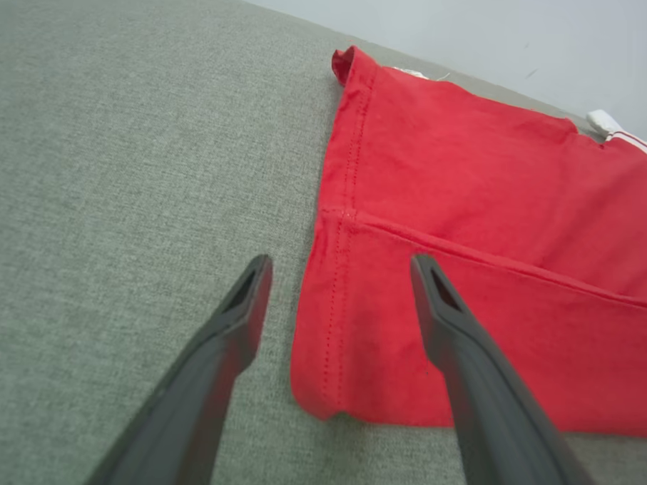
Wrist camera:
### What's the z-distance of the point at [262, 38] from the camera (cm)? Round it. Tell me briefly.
The depth is 27 centimeters.

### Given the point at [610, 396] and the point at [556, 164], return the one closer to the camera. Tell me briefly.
The closer one is the point at [610, 396].

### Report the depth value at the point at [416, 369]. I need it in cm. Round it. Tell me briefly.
12 centimeters.

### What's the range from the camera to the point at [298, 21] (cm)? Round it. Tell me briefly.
I'd estimate 33 centimeters.

